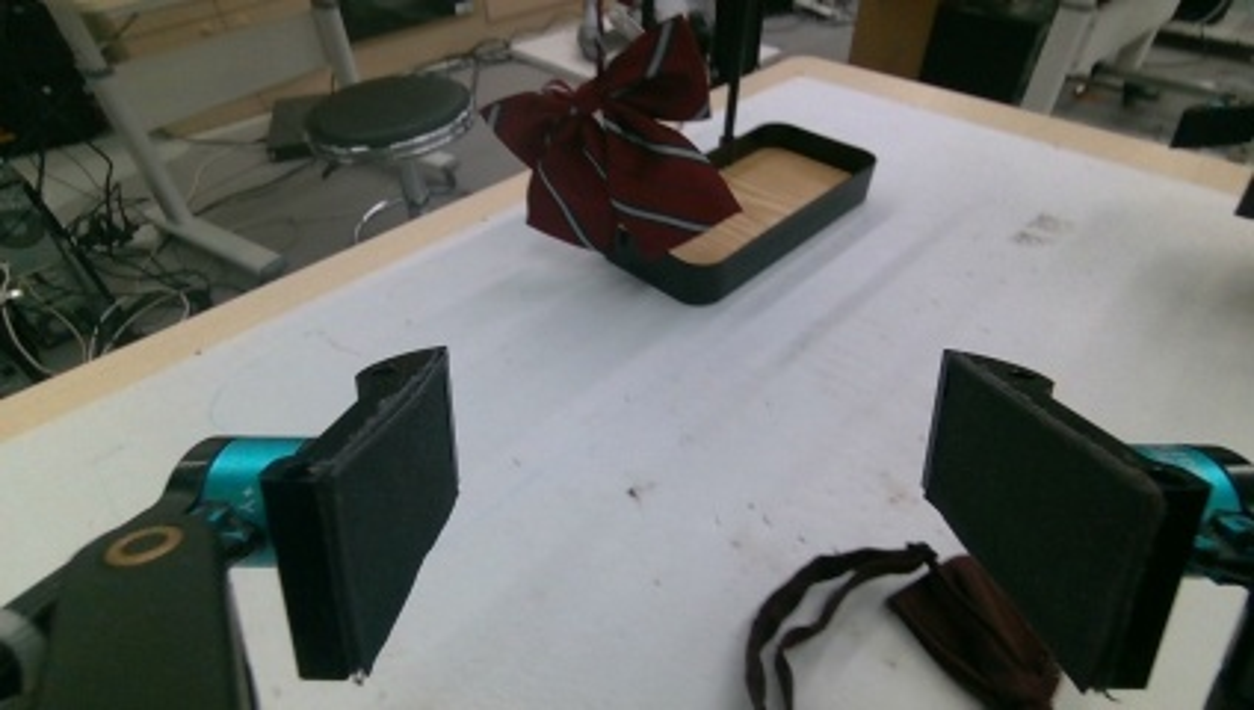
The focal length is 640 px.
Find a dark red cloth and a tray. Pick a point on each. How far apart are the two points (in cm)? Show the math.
Dark red cloth: pixel (625, 176), depth: about 35.1 cm
Tray: pixel (794, 173), depth: about 48.5 cm
Gap in the image plane: about 13.3 cm
Depth gap = 48.5 - 35.1 = 13.4 cm
Total distance = sqrt(gap in the image plane^2 + depth gap^2) = sqrt(13.3^2 + 13.4^2) = 18.9 cm
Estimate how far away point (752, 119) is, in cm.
57.9
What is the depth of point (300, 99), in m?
2.20
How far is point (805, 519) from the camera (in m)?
0.27
